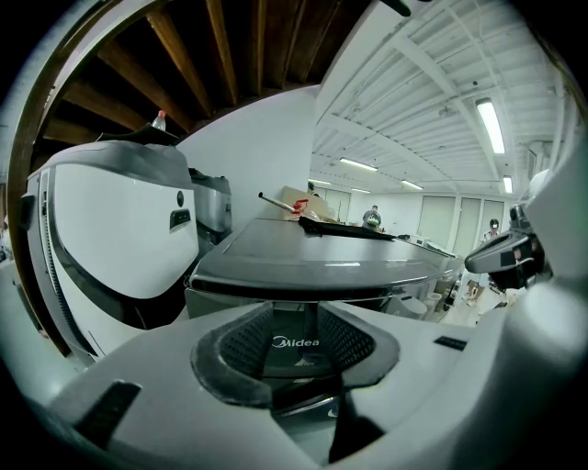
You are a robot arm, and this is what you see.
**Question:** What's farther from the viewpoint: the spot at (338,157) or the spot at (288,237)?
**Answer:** The spot at (338,157)

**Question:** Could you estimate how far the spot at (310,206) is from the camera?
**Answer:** 147 cm

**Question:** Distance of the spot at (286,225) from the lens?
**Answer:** 49 cm

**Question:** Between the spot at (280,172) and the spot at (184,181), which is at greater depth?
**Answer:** The spot at (280,172)

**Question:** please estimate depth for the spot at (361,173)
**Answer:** 395 cm

